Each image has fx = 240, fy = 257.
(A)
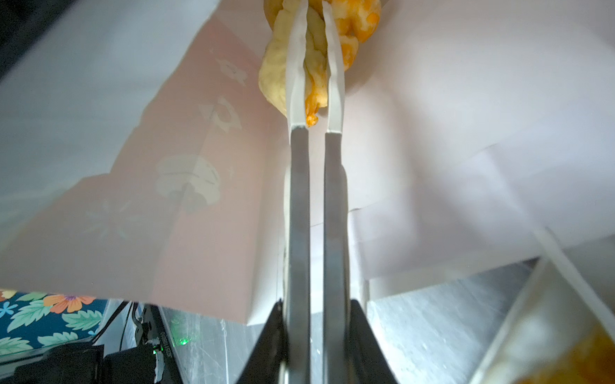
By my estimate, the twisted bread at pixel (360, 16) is 144 mm from the camera.
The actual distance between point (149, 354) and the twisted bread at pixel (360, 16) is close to 464 mm.
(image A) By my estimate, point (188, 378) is 331 mm from the camera.
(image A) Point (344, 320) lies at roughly 77 mm from the camera.
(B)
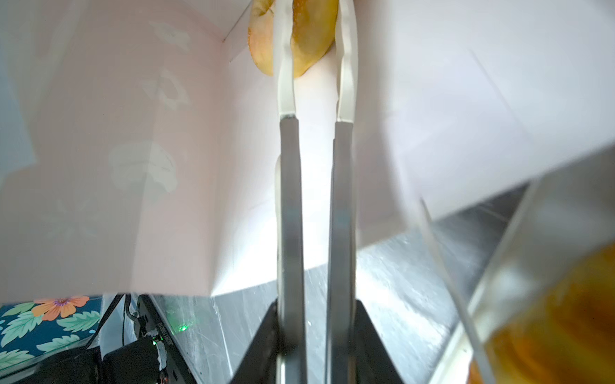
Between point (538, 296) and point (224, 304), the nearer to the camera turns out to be point (538, 296).
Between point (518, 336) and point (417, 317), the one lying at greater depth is point (417, 317).
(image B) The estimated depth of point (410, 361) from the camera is 157 mm.
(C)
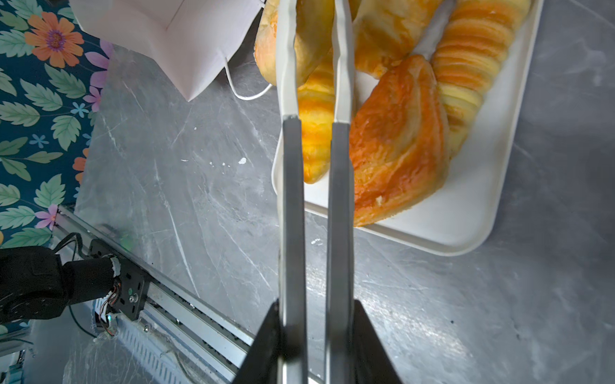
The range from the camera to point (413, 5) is 170 mm.
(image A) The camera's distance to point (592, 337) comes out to 101 mm.
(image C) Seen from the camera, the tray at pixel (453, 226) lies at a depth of 202 mm.
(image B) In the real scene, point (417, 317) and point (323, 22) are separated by 173 mm, point to point.
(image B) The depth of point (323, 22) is 117 mm.
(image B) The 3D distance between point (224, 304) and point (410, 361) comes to 212 mm.
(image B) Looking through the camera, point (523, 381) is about 93 mm away.
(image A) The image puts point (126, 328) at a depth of 484 mm.
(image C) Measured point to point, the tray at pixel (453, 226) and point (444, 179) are 66 mm apart.
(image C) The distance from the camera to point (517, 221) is 183 mm.
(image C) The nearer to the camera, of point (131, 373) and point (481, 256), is point (481, 256).
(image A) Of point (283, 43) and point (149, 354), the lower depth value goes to point (283, 43).
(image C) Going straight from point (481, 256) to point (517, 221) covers 38 mm.
